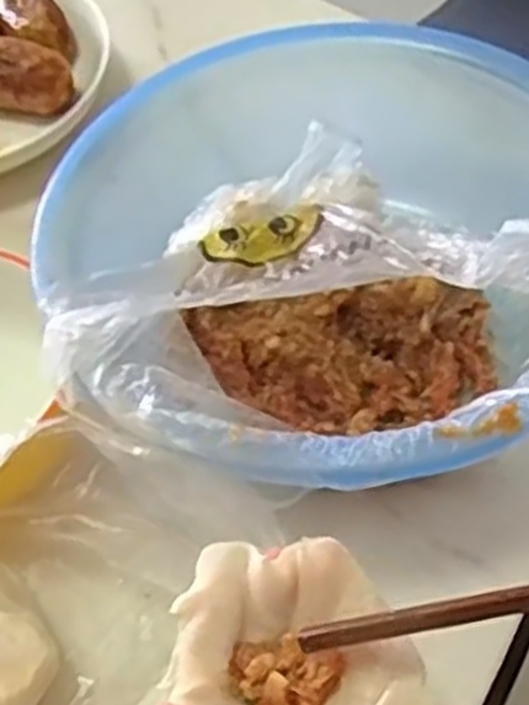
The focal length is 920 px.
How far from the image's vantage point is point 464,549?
37.6cm

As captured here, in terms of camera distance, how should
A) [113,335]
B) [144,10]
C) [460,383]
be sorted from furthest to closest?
1. [144,10]
2. [460,383]
3. [113,335]

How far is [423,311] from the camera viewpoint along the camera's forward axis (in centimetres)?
41.1

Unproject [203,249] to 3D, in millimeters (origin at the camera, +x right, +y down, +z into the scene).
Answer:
(-26, -43, 422)

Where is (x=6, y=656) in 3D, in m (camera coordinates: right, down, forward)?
(-0.090, 0.106, 0.312)

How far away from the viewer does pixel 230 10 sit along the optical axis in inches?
24.56

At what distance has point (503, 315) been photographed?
16.90 inches

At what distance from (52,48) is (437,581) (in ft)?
1.22

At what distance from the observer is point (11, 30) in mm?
569

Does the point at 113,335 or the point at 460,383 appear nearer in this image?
the point at 113,335

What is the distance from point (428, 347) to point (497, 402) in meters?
0.09

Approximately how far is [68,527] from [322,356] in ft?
0.42

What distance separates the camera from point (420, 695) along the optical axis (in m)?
0.26

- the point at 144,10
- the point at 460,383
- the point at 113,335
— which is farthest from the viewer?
the point at 144,10

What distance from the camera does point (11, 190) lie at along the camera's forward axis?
0.55 metres

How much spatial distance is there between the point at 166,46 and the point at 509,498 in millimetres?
371

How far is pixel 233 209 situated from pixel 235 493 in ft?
0.52

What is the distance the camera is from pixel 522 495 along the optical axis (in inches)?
15.05

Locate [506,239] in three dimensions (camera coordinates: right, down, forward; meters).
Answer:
(0.088, -0.040, 0.344)

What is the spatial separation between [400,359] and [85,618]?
0.18 meters

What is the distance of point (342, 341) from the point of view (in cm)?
41.4

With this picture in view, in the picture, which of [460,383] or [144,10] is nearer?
[460,383]
